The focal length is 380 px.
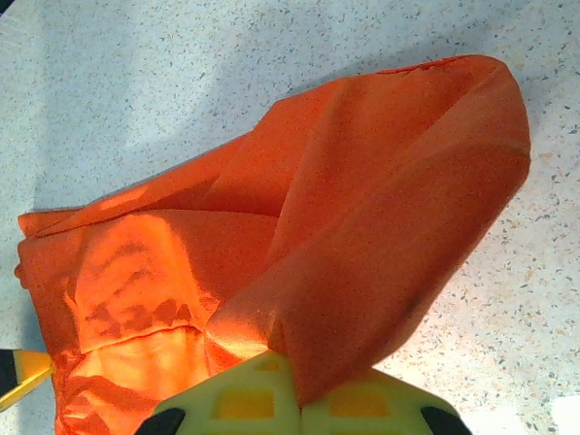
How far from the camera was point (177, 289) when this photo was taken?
34.0cm

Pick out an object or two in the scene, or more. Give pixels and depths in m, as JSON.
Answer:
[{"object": "speckled table", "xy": [528, 309], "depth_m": 0.234}]

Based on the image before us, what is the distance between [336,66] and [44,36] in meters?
0.431

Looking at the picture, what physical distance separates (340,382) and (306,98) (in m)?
0.257

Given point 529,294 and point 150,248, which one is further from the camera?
point 150,248

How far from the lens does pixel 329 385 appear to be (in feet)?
0.231

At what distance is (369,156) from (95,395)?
37.0cm

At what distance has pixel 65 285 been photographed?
0.425 m

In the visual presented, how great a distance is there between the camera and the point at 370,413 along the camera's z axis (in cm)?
6.9

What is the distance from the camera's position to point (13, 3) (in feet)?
1.795

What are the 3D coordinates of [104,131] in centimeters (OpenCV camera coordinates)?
(-21.3, -9.9, 44.0)

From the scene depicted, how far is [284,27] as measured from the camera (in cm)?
33.0

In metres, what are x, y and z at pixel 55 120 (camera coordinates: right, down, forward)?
(-0.298, -0.123, 0.487)

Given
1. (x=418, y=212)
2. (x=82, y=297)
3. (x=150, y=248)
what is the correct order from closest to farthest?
(x=418, y=212), (x=150, y=248), (x=82, y=297)

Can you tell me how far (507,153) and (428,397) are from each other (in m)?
0.155

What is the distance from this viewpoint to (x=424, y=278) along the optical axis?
0.369 feet

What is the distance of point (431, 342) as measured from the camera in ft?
0.854

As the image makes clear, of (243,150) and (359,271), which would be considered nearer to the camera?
(359,271)
